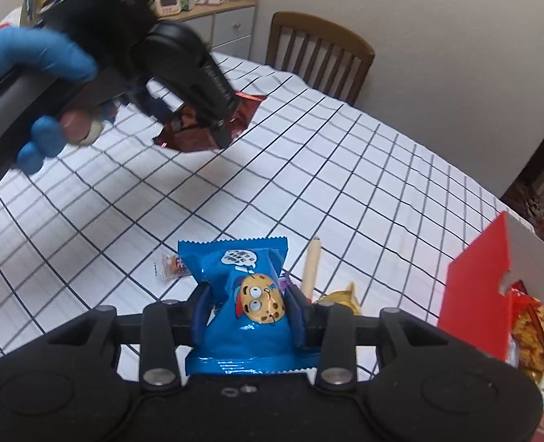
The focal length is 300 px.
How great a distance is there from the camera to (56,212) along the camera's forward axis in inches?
10.39

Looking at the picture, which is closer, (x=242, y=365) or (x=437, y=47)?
(x=242, y=365)

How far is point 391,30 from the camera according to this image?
874 mm

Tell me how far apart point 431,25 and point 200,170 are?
1012mm

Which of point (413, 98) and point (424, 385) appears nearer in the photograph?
point (424, 385)

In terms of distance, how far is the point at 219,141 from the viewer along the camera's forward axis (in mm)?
243

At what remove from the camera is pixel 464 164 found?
41.97 inches

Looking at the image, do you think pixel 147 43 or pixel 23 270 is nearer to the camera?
pixel 147 43

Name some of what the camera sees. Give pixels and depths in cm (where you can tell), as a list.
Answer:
- pale stick-shaped snack (313, 263): 28.6 cm
- blue cookie packet (244, 299): 12.2 cm
- gold wrapper (342, 297)
- small clear-wrapped candy (171, 266)
- red cardboard box (474, 288): 23.9 cm
- printed snack bag (530, 332)

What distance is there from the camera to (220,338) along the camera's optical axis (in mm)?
113

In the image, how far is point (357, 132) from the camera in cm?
47.0

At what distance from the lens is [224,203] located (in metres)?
0.319

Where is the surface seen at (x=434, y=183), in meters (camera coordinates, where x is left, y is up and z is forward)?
(-0.262, 0.059, 0.431)

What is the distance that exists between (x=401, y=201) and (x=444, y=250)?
0.291 feet

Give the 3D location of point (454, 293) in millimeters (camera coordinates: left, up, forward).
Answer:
(-198, -78, 276)

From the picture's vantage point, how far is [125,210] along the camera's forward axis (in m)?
0.286

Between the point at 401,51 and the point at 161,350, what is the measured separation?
46.54 inches

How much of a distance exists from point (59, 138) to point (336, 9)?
3.710ft
